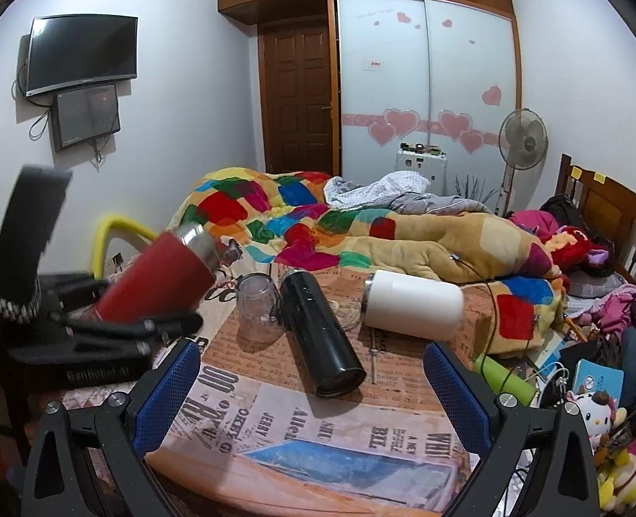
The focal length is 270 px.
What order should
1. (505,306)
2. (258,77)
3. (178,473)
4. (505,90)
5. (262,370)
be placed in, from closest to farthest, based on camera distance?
1. (178,473)
2. (262,370)
3. (505,306)
4. (505,90)
5. (258,77)

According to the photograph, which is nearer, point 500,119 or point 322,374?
point 322,374

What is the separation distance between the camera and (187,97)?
157.3cm

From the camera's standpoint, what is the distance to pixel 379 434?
24.9 cm

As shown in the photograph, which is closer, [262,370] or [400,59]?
[262,370]

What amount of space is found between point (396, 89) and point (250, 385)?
7.074 feet

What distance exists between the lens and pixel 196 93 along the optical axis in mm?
1652

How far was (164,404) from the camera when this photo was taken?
0.240 feet

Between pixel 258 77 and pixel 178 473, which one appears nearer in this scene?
pixel 178 473

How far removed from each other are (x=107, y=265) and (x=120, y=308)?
144.9 centimetres

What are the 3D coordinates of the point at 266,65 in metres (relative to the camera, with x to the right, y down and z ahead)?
(-0.539, -2.099, 2.298)

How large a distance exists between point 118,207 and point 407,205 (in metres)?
1.468

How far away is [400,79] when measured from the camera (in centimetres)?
165.7

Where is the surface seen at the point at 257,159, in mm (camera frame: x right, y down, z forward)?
(-688, -1151, 2893)

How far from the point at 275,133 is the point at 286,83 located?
0.593m

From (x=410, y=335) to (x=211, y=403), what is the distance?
0.931ft

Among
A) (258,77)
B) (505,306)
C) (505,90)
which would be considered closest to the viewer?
(505,306)

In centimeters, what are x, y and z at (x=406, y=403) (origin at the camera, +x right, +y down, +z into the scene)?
(11.0, 17.5, 27.9)

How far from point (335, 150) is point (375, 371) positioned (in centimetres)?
200.8

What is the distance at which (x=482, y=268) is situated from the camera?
59.6cm

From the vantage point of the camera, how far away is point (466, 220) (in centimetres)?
64.1

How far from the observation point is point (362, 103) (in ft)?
6.043

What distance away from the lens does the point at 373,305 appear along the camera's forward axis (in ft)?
1.126
